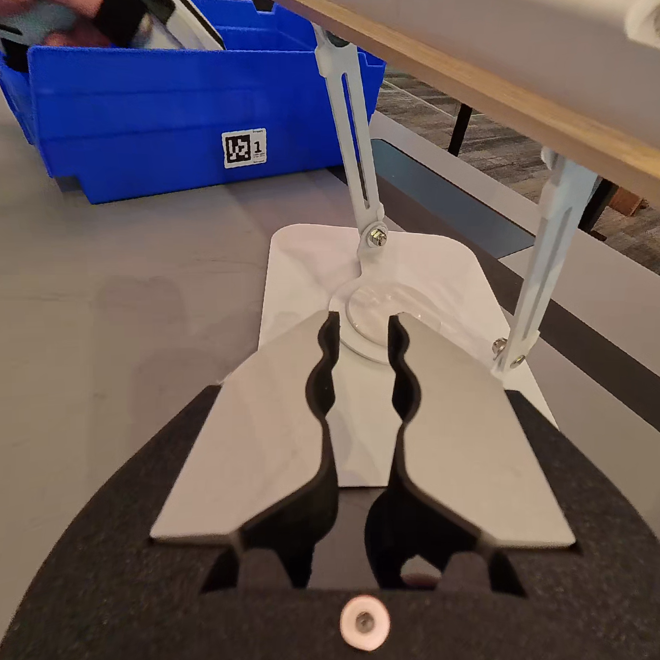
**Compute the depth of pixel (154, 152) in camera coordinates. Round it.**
32 cm

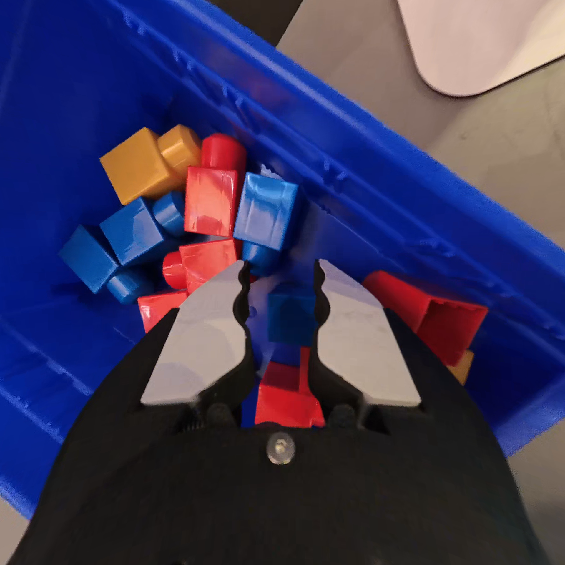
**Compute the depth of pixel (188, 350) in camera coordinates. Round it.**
7 cm

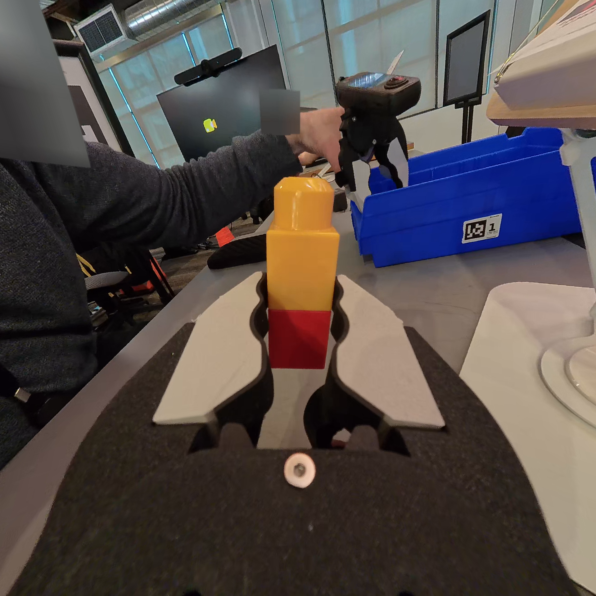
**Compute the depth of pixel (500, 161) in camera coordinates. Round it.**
42 cm

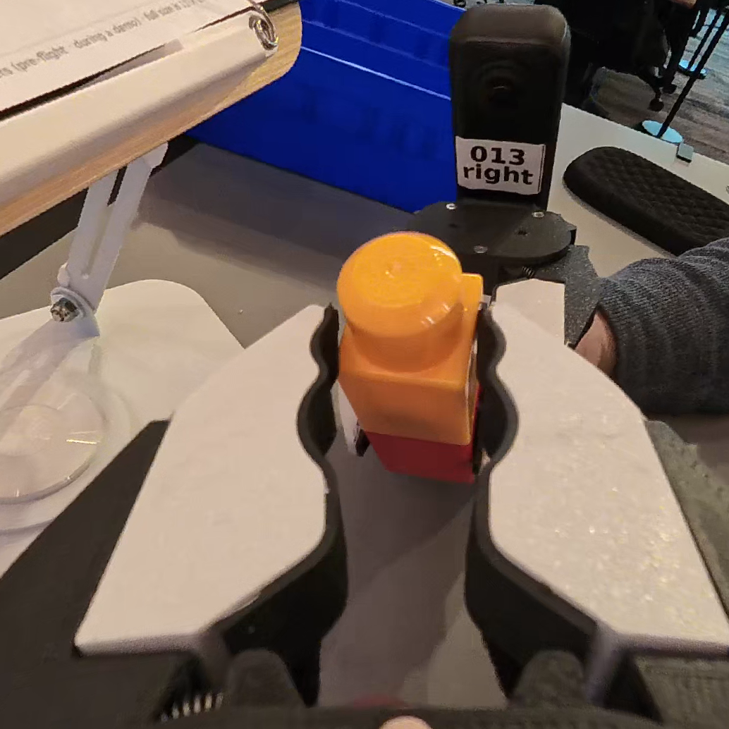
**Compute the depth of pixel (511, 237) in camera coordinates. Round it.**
24 cm

